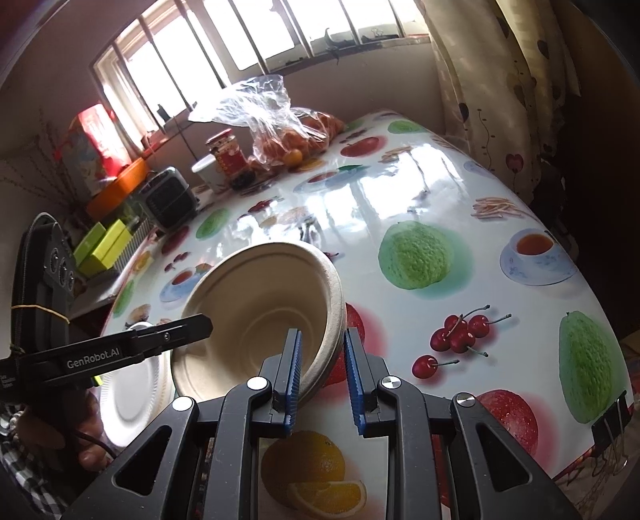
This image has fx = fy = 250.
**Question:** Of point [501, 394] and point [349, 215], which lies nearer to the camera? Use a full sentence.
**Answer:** Between point [501, 394] and point [349, 215], the one closer to the camera is point [501, 394].

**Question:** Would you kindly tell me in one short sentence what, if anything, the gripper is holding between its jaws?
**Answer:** The gripper isn't holding anything, as its jaws are open with nothing gripped between them.

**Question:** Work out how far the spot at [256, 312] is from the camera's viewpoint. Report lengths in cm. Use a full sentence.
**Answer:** Seen from the camera, the spot at [256, 312] lies at a depth of 19.6 cm.

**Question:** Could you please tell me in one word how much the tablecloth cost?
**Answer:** Unknown

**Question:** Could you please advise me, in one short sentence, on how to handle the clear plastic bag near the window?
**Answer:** Please lift it gently with support from below, so the thin plastic doesn't tear and spill what's inside.

